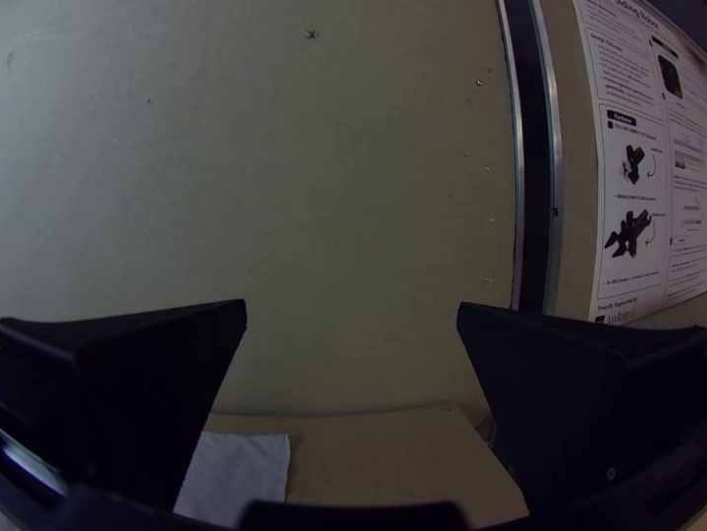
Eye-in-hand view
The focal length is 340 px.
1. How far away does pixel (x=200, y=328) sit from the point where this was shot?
7.9 centimetres.
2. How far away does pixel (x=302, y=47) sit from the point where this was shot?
47.6 centimetres.
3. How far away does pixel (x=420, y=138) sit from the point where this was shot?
52.4 centimetres.
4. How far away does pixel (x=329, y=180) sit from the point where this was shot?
52.1 centimetres.
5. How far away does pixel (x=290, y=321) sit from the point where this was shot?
55.1 centimetres.
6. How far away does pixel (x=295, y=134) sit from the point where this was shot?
50.2 centimetres.
